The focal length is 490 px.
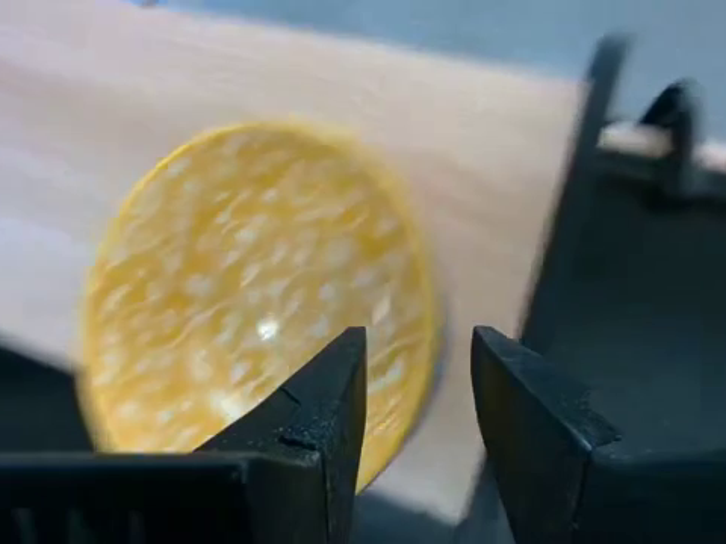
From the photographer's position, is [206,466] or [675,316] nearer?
[206,466]

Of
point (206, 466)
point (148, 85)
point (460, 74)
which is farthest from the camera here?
point (148, 85)

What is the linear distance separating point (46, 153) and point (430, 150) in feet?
0.681

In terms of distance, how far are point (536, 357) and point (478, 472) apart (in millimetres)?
127

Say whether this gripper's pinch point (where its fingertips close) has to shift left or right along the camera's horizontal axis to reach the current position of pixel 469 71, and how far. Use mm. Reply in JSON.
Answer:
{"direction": "right", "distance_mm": 34}

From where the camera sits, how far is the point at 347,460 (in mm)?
79

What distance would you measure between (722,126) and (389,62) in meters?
0.265

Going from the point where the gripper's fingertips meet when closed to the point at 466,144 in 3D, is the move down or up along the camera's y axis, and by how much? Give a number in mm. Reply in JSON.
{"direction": "up", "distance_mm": 75}

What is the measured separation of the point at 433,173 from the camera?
0.711 ft

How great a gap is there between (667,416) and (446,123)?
24.2 cm

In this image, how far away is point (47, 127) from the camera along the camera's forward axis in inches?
10.66

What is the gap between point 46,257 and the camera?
261mm

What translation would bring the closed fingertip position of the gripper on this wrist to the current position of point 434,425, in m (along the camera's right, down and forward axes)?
(0.015, 0.044, 0.092)

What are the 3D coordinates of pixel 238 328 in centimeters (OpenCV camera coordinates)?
(-3.7, 1.7, 14.8)

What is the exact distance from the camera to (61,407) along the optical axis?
421mm

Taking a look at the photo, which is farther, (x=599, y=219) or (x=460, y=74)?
(x=599, y=219)

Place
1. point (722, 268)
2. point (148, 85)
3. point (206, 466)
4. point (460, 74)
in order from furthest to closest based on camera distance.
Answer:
point (722, 268), point (148, 85), point (460, 74), point (206, 466)

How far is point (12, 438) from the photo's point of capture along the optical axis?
16.84 inches

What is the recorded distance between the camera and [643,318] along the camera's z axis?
0.319 metres

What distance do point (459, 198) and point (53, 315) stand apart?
21.2 centimetres

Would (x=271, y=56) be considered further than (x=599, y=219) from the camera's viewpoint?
No

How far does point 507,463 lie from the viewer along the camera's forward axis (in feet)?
0.273

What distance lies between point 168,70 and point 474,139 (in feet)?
0.545

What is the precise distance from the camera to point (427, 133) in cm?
22.0

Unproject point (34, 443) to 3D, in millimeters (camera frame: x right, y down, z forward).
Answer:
(-279, 146, 421)

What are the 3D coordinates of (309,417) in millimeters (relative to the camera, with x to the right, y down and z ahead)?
(-7, 20, 66)

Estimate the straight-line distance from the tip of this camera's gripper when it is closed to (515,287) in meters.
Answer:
0.106
